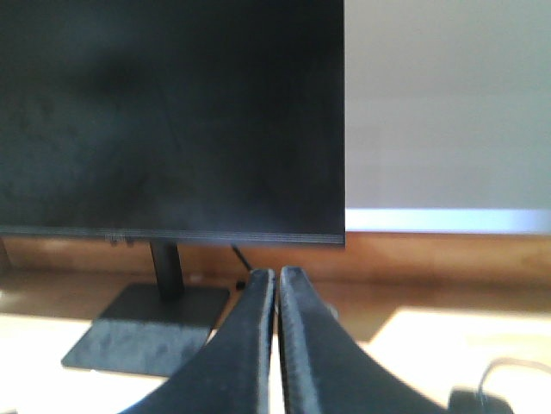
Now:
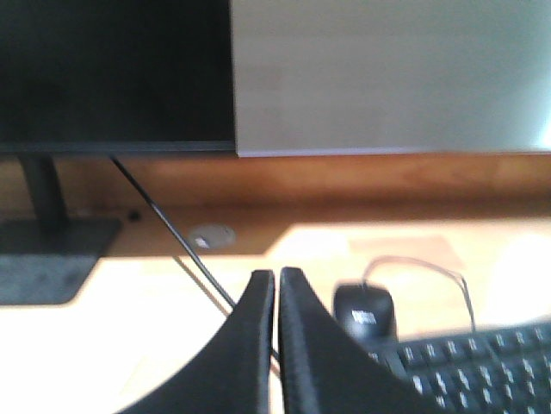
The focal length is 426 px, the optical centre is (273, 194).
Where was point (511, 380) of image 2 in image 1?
out of view
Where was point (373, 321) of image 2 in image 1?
out of view
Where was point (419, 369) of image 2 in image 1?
out of view
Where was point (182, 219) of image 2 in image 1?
hidden
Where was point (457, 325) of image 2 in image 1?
out of view
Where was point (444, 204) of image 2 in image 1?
out of view
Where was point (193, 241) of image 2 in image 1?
hidden
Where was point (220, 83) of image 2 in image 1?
[332, 182]
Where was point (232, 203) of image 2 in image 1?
[334, 278]
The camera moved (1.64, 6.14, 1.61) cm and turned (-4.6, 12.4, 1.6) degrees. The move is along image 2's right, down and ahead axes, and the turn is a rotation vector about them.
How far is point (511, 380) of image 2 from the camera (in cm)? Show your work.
Match in image 1: out of view, so can't triangulate
Depth ≈ 34.9 cm
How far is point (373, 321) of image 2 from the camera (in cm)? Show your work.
Match in image 1: out of view, so can't triangulate
Depth ≈ 40.1 cm
